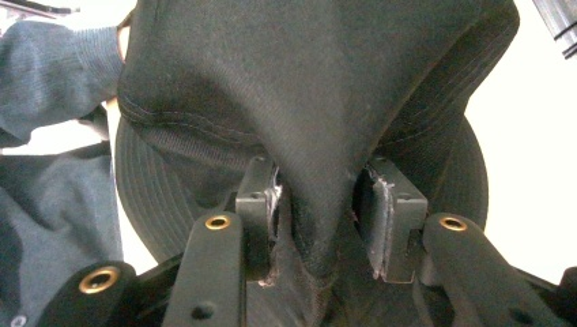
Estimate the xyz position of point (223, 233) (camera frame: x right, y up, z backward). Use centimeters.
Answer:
(-1.5, -1.7, -7.0)

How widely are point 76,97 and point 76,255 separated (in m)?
0.187

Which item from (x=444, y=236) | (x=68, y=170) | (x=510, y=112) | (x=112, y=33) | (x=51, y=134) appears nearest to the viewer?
(x=444, y=236)

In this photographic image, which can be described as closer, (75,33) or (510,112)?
(75,33)

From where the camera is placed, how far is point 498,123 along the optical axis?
0.341 m

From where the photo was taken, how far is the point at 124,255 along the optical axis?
35.3cm

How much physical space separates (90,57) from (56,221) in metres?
0.202

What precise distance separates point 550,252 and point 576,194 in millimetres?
70

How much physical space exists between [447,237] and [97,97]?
1.336ft

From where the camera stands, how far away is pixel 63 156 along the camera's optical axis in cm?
44.8

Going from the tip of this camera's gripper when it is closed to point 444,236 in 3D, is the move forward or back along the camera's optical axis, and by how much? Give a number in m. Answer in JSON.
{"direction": "back", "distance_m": 0.044}

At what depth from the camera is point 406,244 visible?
0.078m

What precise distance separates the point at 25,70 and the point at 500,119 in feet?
1.768

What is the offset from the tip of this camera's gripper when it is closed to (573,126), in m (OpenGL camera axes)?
(0.314, 0.048, -0.220)

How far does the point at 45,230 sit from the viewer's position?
34.2 centimetres

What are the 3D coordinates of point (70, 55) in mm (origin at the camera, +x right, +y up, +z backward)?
(-236, 117, -318)

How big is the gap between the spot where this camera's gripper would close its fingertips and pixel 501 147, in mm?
324

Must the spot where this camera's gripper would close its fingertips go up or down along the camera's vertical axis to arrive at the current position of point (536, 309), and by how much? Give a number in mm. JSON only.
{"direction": "down", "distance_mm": 18}

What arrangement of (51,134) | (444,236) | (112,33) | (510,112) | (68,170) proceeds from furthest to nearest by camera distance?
(51,134) → (68,170) → (510,112) → (112,33) → (444,236)

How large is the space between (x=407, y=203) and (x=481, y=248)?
1.8 cm

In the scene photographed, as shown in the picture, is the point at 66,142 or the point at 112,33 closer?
the point at 112,33

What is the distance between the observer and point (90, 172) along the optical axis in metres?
0.413

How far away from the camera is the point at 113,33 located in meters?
0.314

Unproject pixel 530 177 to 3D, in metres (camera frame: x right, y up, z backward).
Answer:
(0.268, -0.016, -0.325)

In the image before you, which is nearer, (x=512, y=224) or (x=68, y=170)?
(x=512, y=224)

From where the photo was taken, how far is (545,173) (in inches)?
12.74

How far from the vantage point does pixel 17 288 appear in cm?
31.7
